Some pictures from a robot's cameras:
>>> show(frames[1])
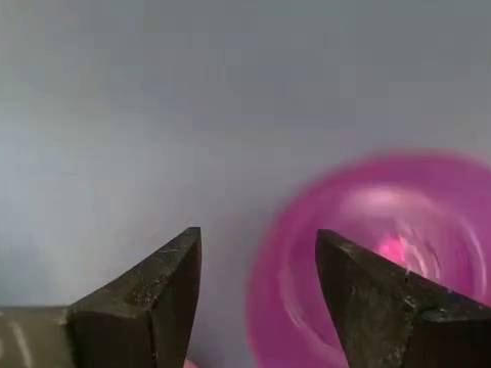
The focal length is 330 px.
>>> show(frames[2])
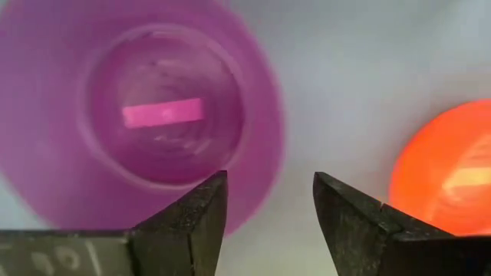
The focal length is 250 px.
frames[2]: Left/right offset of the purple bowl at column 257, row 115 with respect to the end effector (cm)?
Left by 0.4 cm.
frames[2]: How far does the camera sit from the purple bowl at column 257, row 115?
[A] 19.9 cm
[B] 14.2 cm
B
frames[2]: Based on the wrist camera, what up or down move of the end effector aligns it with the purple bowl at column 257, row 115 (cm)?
Up by 1.8 cm.
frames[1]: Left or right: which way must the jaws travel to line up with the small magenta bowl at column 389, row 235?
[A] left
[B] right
B
